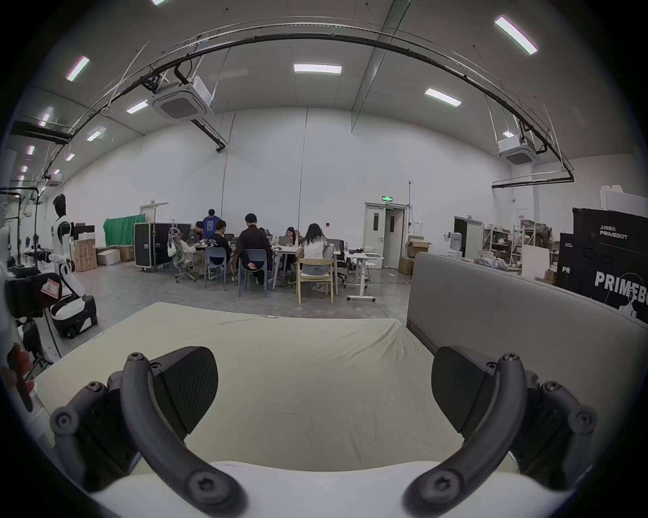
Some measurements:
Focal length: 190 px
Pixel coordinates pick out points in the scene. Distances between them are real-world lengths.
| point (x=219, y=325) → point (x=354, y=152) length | 20.4 ft |
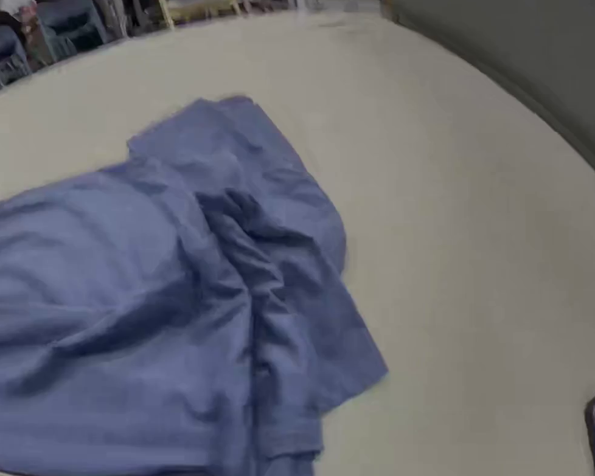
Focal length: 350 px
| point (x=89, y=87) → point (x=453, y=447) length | 3.1 ft |
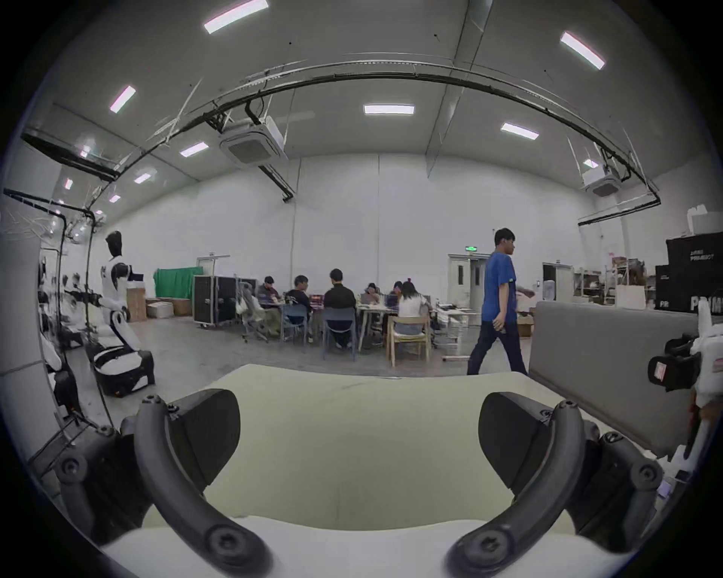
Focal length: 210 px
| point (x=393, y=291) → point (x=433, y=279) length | 6.2 ft |
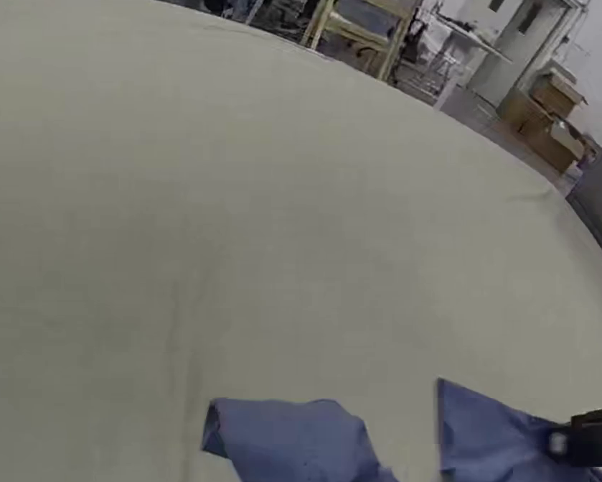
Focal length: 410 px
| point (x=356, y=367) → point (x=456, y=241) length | 1.1 ft |
